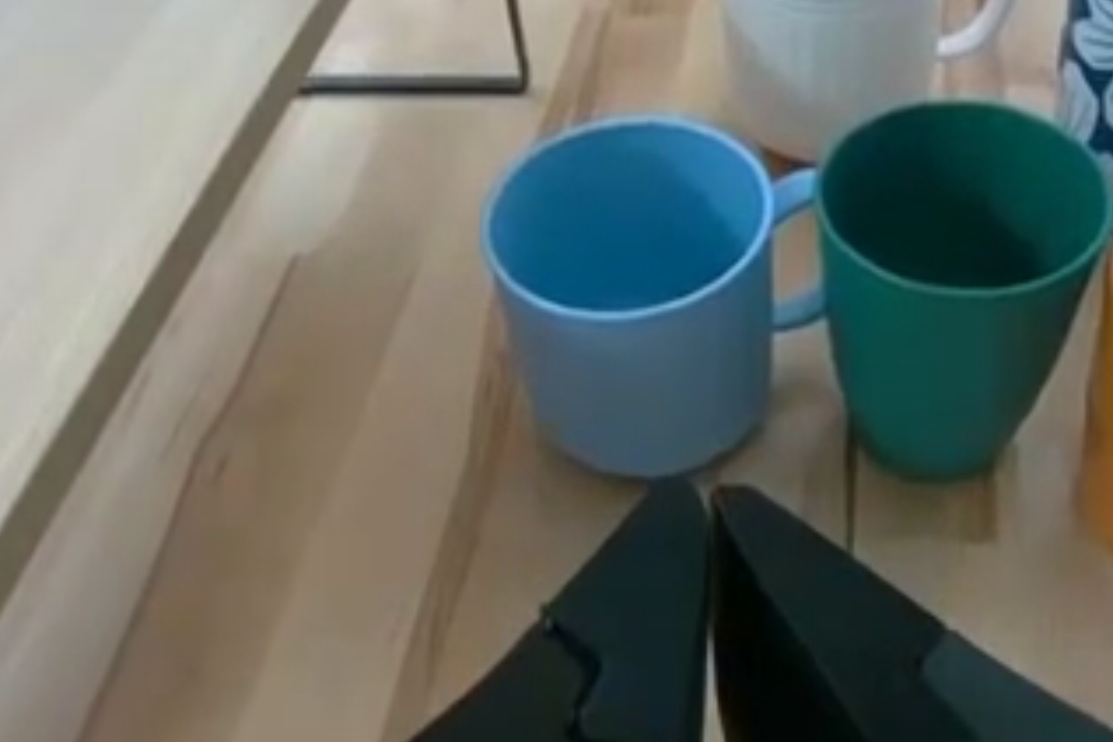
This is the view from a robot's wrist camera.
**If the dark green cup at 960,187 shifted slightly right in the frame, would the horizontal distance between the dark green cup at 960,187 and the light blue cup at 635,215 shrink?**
No

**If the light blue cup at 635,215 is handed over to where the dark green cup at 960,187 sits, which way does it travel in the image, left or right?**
Right

